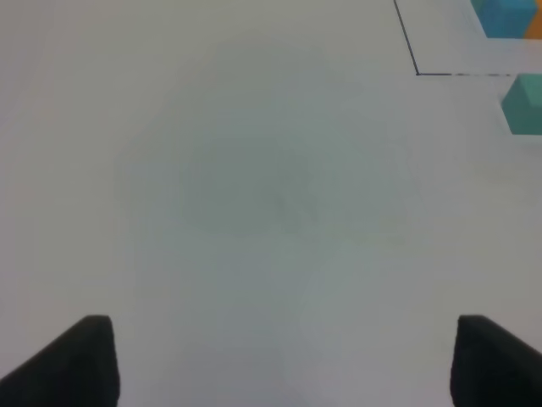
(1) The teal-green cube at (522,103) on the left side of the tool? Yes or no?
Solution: No
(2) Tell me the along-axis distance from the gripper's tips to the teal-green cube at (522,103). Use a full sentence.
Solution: Ignoring sideways offset, the teal-green cube at (522,103) is ahead of the fingertips along the tool axis by 38 cm.
